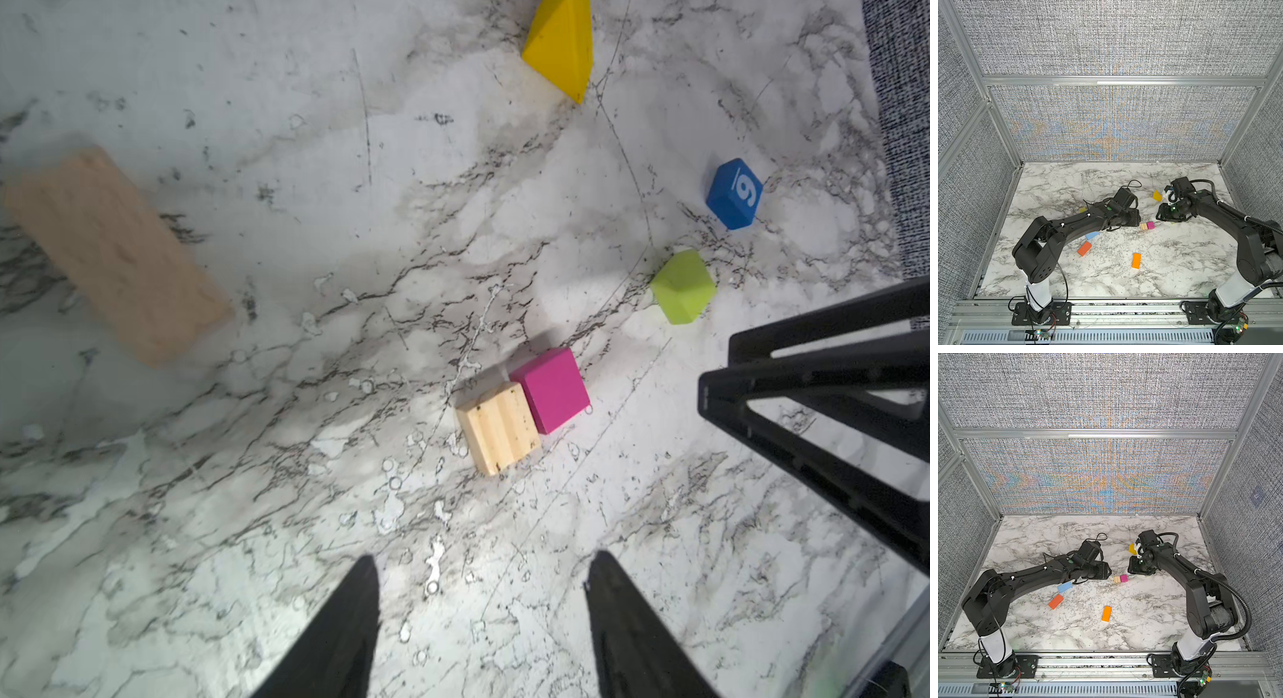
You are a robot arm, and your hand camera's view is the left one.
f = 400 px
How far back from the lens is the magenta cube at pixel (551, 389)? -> 190 mm
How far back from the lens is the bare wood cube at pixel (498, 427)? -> 178 mm
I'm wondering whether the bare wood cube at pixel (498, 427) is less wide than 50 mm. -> yes
